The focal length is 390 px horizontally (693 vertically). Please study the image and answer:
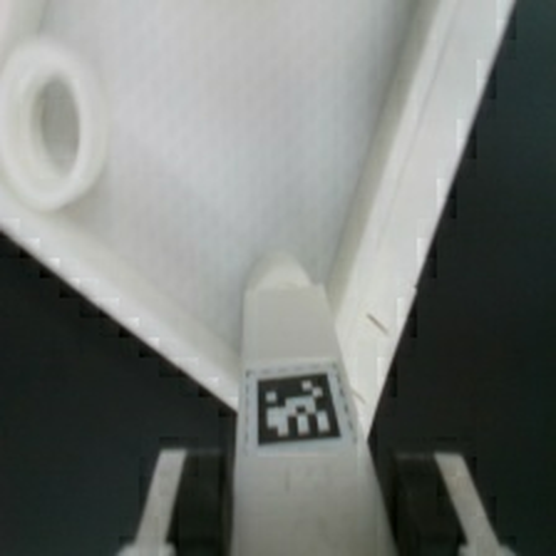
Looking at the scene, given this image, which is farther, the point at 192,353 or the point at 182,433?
the point at 182,433

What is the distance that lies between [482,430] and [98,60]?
219 millimetres

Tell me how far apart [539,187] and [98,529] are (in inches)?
9.66

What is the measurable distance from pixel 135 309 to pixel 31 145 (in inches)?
2.23

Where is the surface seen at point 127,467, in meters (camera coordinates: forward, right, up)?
(0.192, -0.075, -0.053)

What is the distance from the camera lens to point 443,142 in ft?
0.545

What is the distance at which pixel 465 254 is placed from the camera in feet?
0.670

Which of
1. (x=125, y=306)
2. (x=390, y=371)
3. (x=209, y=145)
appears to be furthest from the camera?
(x=390, y=371)

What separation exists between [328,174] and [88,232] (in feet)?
0.362

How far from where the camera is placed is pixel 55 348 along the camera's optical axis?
18.1 centimetres

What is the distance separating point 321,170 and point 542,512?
0.175 meters

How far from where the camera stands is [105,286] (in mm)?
152

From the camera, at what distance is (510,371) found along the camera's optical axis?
0.215 m

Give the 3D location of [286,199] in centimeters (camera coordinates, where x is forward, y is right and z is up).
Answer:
(18.6, 0.2, 2.0)

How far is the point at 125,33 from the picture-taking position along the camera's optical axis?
168 millimetres

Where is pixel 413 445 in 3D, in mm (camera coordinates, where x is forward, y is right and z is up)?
(212, 71, -52)

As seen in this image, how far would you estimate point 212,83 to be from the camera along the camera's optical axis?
176mm

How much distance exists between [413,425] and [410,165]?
8.6 centimetres

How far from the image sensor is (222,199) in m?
0.182

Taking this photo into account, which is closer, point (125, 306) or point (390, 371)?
point (125, 306)

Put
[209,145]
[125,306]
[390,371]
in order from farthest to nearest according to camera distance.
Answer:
[390,371] → [209,145] → [125,306]

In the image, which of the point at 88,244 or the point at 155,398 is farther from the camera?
the point at 155,398

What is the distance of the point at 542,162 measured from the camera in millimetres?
205
